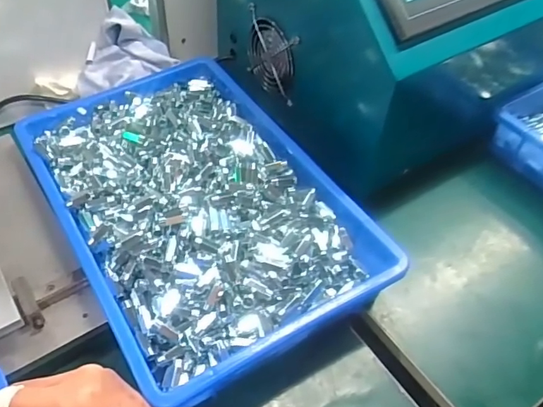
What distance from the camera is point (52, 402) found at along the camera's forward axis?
0.278 metres

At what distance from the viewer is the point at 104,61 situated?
604 mm

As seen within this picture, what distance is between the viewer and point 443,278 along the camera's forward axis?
0.498 m

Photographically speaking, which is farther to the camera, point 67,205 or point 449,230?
point 449,230

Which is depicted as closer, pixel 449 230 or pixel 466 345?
pixel 466 345

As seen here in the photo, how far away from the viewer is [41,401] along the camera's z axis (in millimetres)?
279

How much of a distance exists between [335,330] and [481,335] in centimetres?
14.0

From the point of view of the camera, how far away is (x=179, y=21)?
648 millimetres

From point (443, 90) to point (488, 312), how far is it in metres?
0.261

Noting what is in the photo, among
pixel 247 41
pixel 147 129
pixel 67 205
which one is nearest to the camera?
pixel 67 205

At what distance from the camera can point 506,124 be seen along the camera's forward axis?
1.900ft

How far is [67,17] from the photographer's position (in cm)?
57.5

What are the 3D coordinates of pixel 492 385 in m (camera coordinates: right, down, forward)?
(0.188, 0.156, 0.434)

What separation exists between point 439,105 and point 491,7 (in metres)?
0.114

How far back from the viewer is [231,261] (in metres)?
0.431

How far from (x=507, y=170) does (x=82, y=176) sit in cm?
46.7

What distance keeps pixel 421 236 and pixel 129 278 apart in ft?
0.991

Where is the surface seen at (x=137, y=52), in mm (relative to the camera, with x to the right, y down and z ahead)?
(-168, -188, 617)

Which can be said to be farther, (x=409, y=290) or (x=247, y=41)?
(x=247, y=41)

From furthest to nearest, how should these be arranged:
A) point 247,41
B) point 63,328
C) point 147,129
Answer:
point 247,41, point 147,129, point 63,328

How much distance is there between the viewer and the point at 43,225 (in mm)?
476

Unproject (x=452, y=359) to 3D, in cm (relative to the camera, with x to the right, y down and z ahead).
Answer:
(16.1, 14.0, 45.3)

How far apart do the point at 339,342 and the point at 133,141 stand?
0.279m
